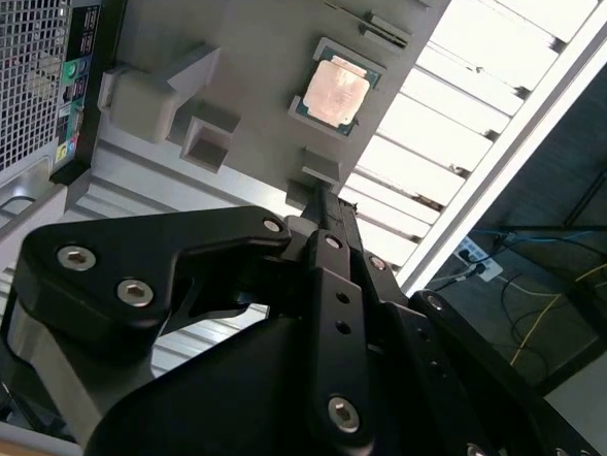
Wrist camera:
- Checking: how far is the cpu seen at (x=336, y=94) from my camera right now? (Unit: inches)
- 12.5 in, roughly.
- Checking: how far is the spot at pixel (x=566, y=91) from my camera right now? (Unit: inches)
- 13.0 in, roughly.
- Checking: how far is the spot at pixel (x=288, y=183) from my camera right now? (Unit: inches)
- 14.8 in, roughly.
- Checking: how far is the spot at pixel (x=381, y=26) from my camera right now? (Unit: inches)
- 11.3 in, roughly.
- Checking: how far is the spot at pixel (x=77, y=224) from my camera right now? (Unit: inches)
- 3.1 in, roughly.
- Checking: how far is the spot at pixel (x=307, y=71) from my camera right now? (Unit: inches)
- 12.8 in, roughly.
